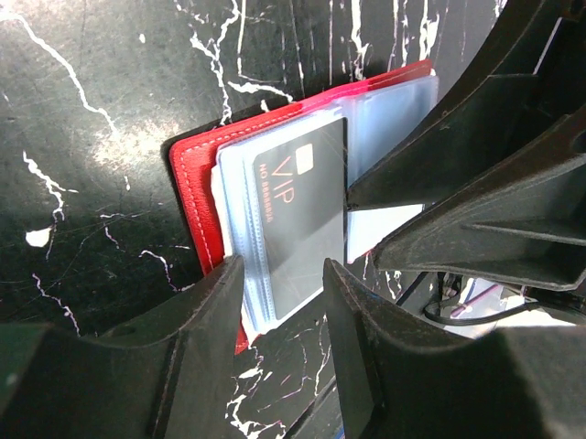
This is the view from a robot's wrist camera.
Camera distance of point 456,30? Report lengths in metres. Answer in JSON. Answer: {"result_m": 0.242}
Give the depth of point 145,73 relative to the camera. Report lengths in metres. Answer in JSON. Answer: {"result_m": 0.106}
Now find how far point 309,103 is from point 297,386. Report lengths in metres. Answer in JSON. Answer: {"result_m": 0.172}
